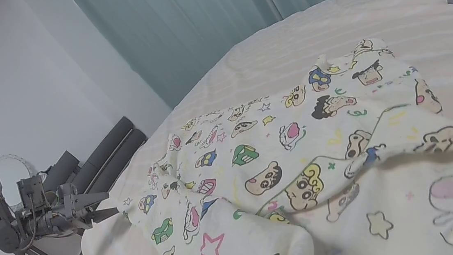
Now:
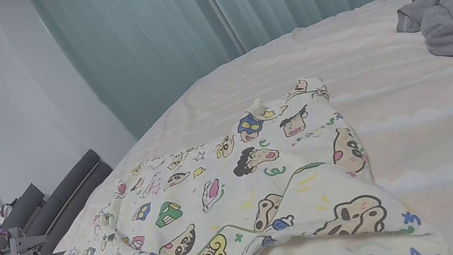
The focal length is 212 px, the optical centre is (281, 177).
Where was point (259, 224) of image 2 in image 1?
[351, 153]
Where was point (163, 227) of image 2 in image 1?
[244, 165]
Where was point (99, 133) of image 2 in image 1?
[132, 101]
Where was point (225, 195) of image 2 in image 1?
[308, 135]
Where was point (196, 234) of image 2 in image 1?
[282, 168]
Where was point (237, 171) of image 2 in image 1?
[315, 115]
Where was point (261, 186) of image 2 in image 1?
[347, 124]
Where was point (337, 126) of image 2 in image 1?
[414, 77]
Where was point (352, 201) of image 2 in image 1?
[438, 131]
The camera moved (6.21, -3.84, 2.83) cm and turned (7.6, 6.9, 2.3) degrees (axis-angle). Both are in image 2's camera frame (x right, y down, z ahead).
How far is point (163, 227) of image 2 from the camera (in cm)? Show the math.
Same point in image 1: (244, 165)
Lens distortion: too large to triangulate
Depth: about 23.7 cm
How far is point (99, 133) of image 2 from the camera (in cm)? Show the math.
Same point in image 1: (132, 101)
Lens distortion: too large to triangulate
Depth: about 173.6 cm
